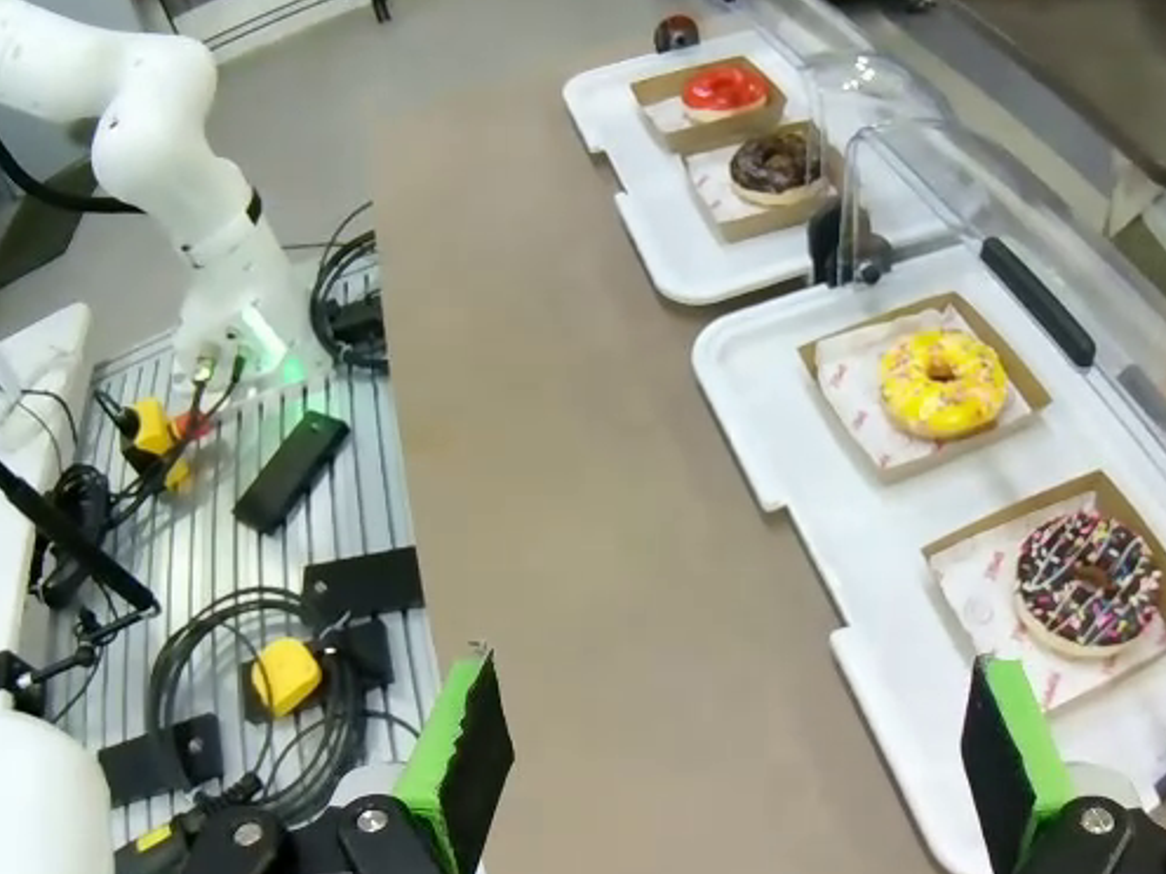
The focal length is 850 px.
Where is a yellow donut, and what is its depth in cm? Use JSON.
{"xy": [941, 374], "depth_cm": 61.3}
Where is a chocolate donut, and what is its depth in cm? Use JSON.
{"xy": [1087, 572], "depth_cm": 48.5}
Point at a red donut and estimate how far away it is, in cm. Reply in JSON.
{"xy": [732, 90], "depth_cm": 87.1}
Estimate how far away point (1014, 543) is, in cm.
52.7
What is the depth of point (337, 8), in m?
3.434
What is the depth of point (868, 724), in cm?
47.9
